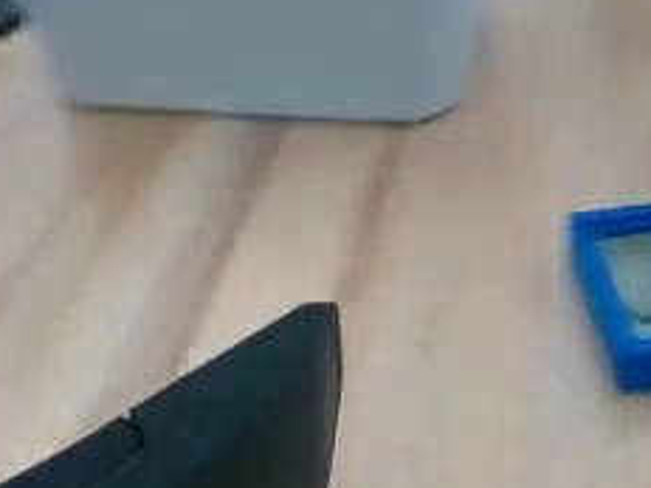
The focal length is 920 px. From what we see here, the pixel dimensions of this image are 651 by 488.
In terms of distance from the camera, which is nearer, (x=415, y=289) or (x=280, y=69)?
(x=415, y=289)

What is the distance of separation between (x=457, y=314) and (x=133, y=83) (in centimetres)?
17.6

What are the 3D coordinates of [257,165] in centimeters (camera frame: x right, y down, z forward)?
(-2.4, -3.0, 35.3)

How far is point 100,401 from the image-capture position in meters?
0.279

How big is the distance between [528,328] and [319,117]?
0.137 meters

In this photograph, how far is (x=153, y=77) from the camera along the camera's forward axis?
1.229ft

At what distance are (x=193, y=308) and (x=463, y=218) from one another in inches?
3.72

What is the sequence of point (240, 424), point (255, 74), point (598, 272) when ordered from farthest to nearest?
point (255, 74) → point (598, 272) → point (240, 424)

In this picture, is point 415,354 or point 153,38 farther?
point 153,38

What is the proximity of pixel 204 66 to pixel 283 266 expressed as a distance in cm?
9.9

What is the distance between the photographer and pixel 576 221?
0.277 meters

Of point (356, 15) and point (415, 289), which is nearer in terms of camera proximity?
point (415, 289)

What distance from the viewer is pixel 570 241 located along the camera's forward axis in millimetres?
279

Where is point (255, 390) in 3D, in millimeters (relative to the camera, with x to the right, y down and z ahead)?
(-6, 13, 83)

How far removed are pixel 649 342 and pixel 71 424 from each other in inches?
6.43

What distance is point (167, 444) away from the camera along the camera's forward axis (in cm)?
7.3

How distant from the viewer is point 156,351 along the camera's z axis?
29.0 cm

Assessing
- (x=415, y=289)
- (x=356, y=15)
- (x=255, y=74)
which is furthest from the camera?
(x=255, y=74)

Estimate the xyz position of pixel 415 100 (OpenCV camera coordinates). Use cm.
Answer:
(3.6, -5.6, 35.0)

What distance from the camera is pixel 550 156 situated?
1.090 ft

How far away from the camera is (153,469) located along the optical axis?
2.72 inches

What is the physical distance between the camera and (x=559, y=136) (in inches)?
13.41

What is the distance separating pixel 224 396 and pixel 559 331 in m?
0.203
